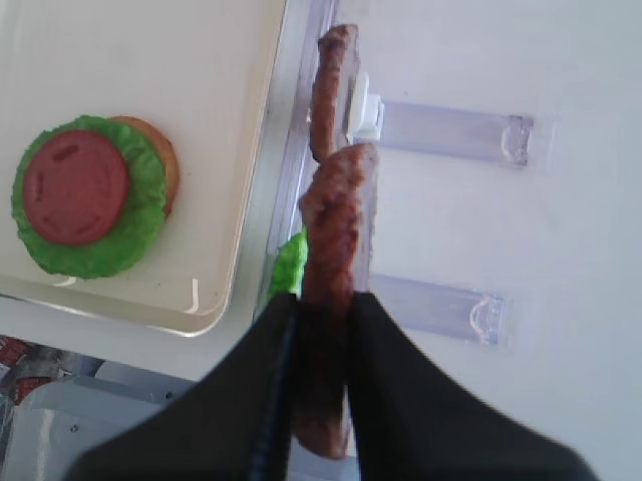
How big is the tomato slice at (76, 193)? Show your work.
True size ≈ 8.2 cm
Edges: (76, 130), (76, 245)
Apparent size = 245 − 130 = 115 px
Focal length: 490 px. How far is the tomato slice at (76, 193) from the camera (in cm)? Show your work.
Depth = focal length × true size / apparent size = 490 × 8.2 / 115 = 34.9 cm
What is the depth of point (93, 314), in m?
0.35
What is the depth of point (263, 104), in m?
0.36
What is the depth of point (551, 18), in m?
0.34
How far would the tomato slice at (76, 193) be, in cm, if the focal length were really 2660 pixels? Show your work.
Depth = focal length × true size / apparent size = 2660 × 8.2 / 115 = 189.7 cm
